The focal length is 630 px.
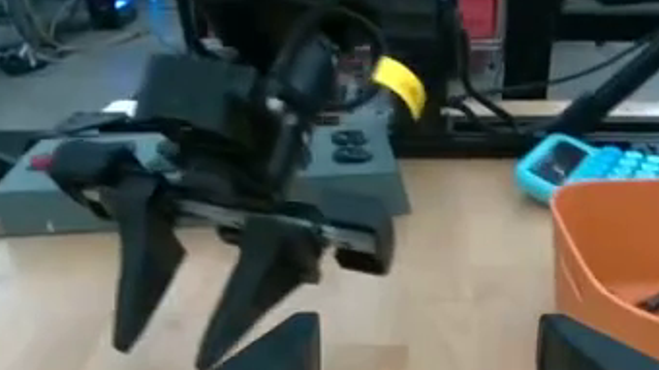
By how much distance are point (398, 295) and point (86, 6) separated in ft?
17.50

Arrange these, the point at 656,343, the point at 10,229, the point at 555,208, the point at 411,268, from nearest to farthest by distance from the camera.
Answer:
the point at 656,343, the point at 555,208, the point at 411,268, the point at 10,229

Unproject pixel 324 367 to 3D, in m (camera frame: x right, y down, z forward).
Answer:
(-0.002, 0.106, 0.359)

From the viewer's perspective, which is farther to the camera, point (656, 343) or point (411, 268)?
point (411, 268)

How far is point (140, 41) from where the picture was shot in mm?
4691

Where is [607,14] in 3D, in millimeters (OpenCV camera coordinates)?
(440, -269, 975)

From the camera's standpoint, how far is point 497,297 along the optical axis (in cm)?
41.0

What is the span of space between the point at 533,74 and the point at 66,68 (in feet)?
12.30

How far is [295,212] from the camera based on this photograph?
1.045ft

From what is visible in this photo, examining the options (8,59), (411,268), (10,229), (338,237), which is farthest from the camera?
(8,59)

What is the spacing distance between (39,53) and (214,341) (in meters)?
4.43

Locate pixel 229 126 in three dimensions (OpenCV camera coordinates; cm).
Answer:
(-4.3, -2.5, 28.4)

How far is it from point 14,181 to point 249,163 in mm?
289

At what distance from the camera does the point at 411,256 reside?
18.17 inches

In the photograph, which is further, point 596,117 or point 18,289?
point 596,117

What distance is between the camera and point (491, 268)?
442 millimetres

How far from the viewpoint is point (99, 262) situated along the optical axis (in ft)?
1.58

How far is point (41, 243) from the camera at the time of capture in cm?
50.9

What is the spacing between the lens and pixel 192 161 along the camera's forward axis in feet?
1.08

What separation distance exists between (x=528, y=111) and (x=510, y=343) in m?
0.42

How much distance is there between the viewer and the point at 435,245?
18.66 inches

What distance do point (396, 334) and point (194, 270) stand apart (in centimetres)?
16.2

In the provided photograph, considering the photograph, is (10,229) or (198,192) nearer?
(198,192)
